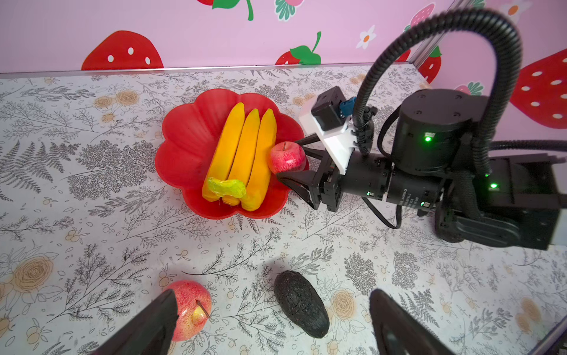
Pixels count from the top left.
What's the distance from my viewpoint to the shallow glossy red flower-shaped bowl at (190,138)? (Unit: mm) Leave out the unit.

359

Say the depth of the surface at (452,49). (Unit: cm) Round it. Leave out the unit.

65

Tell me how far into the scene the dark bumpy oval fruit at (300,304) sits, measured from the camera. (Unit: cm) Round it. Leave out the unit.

26

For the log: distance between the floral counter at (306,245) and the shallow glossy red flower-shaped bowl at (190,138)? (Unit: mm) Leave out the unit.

274

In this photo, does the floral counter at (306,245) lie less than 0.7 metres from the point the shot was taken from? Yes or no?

Yes.

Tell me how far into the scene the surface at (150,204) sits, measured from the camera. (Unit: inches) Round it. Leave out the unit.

13

